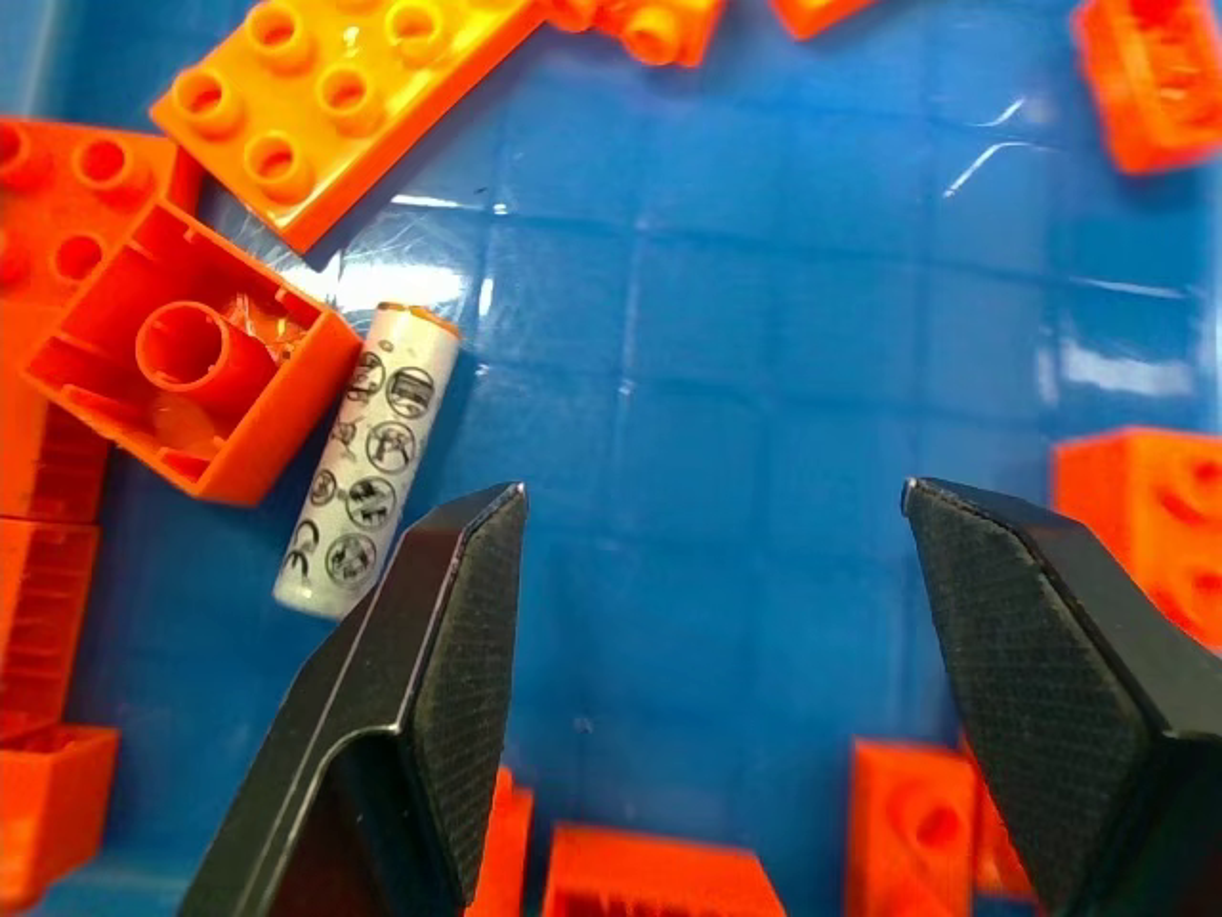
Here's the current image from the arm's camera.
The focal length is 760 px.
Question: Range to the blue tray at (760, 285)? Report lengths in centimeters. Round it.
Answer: about 14 centimeters

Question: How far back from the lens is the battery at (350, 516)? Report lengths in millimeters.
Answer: about 112 millimeters

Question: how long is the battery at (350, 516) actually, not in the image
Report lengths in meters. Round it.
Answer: about 0.05 meters

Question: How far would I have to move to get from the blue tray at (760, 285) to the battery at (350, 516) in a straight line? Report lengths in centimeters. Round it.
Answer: about 8 centimeters

